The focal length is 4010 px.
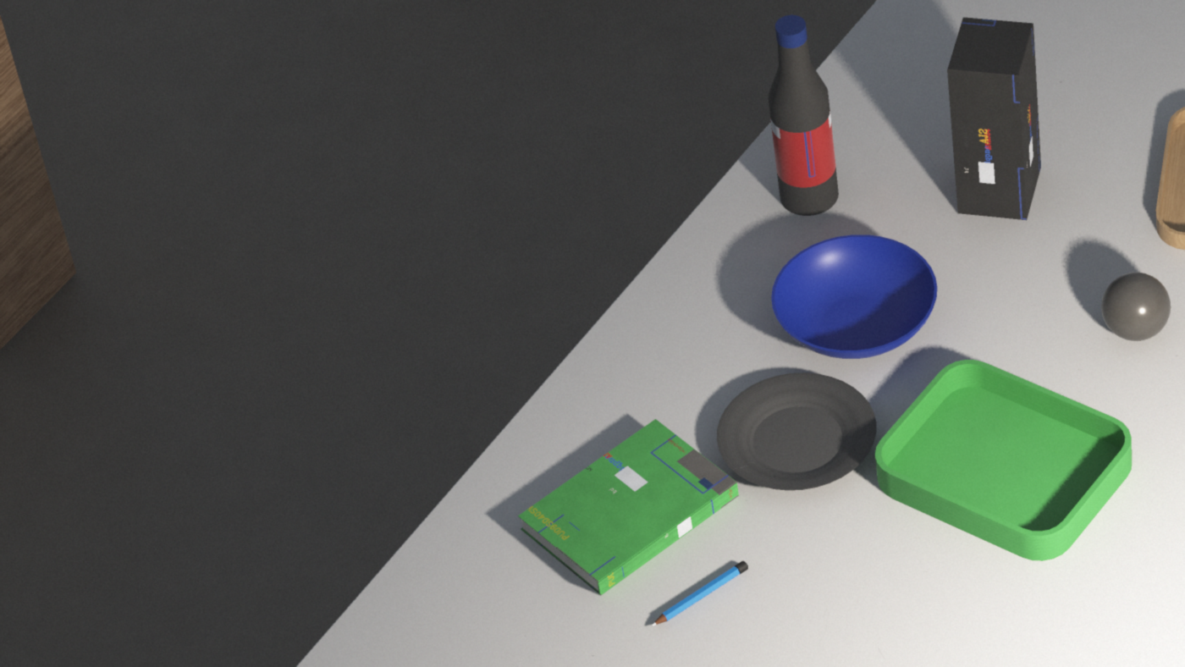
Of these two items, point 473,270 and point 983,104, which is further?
point 473,270

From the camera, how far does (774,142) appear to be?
402.3cm

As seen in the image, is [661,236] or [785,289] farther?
[661,236]

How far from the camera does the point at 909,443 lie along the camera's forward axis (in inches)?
150.69

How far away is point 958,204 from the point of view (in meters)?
4.032

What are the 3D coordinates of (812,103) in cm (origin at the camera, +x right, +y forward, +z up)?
(21.7, 396.5, 22.7)

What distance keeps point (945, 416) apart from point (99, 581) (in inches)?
57.85

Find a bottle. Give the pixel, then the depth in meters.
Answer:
(801,125), 3.977 meters

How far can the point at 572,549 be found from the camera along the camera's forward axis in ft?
12.344

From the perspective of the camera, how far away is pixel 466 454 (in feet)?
16.485

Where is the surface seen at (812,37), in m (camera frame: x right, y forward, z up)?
(0.302, 5.493, 0.405)

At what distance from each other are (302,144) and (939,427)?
1.816 m

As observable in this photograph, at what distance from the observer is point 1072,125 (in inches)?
161.90

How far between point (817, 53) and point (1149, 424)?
173.5 centimetres

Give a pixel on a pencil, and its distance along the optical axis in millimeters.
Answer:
[702,592], 3721 millimeters

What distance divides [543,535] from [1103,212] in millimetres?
681

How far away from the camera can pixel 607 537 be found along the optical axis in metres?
3.768

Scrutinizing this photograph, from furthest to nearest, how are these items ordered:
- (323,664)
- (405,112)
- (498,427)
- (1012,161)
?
(405,112) > (498,427) > (1012,161) > (323,664)

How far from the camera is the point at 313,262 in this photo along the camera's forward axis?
5.299 meters
